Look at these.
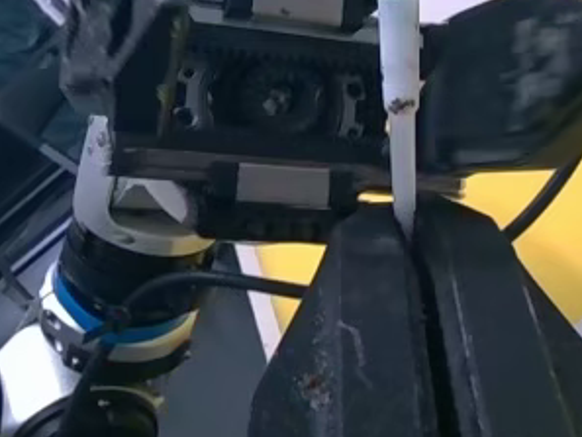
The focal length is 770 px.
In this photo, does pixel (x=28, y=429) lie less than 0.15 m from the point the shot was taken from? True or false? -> false
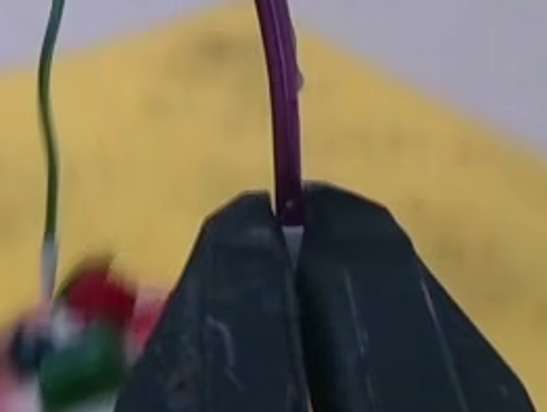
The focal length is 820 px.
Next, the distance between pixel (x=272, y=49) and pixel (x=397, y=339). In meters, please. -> About 0.039 m.
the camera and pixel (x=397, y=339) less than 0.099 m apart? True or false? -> true
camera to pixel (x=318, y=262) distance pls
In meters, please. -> Maybe 0.081 m.
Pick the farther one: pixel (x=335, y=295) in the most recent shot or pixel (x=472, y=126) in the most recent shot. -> pixel (x=472, y=126) in the most recent shot
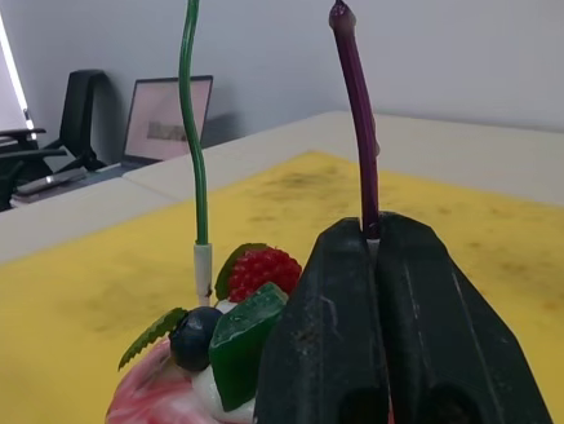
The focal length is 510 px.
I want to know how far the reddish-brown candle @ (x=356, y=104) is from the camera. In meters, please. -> Estimated at 0.090 m.
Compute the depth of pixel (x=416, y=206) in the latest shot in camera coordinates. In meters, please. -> Maybe 0.394 m.
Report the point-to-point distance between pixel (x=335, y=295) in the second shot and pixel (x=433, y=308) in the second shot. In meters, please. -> ~0.009 m
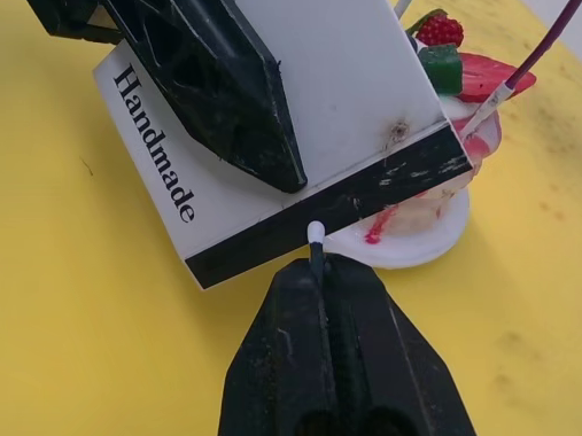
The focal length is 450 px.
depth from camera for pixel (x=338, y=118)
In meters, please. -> 0.109 m.
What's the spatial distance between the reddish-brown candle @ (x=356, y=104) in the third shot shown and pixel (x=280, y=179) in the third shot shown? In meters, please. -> Somewhere around 0.422 m.
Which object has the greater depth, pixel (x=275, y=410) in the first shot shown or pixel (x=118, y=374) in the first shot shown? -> Looks like pixel (x=118, y=374) in the first shot shown.
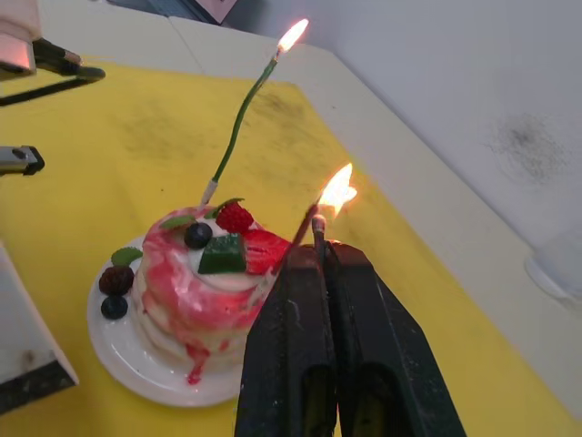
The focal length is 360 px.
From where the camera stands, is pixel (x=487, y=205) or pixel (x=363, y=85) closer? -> Pixel (x=487, y=205), it seems.
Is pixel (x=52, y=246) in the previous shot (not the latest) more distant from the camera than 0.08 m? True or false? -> true
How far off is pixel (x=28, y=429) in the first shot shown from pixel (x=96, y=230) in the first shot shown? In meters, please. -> They're about 0.094 m apart.
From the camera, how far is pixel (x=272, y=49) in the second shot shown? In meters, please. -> 0.095 m or so.
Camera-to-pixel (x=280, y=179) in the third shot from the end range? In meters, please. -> Pixel (x=280, y=179) in the third shot from the end sits about 0.512 m away.
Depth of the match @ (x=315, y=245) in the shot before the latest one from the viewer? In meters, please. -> Somewhere near 0.102 m.
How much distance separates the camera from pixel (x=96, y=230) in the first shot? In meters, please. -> It's 0.294 m away.
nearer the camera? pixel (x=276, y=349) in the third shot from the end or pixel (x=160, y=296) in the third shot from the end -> It's pixel (x=276, y=349) in the third shot from the end.
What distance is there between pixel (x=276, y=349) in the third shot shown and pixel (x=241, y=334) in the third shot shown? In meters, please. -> Roughly 0.046 m in a straight line.
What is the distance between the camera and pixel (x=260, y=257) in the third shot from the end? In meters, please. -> 0.137 m, roughly.
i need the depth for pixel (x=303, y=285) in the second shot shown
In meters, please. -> Roughly 0.080 m from the viewpoint.
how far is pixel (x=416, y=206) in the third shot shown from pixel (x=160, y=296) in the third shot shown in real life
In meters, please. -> 0.203 m
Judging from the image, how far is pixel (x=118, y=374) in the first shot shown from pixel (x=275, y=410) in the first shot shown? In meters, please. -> ~0.275 m
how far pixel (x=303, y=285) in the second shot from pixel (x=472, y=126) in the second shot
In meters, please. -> Roughly 0.412 m.
